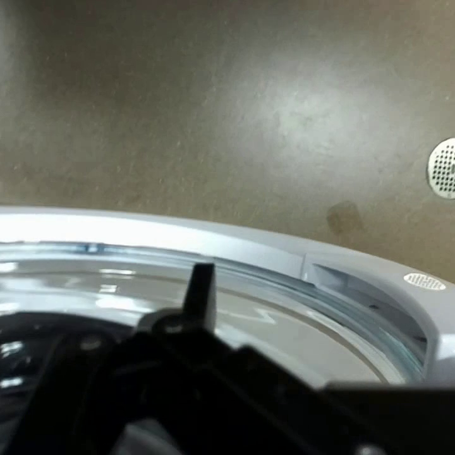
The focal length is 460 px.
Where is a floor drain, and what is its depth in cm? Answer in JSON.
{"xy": [454, 157], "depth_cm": 102.0}
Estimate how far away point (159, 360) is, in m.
0.111
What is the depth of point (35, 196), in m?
0.829
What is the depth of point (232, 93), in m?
0.878
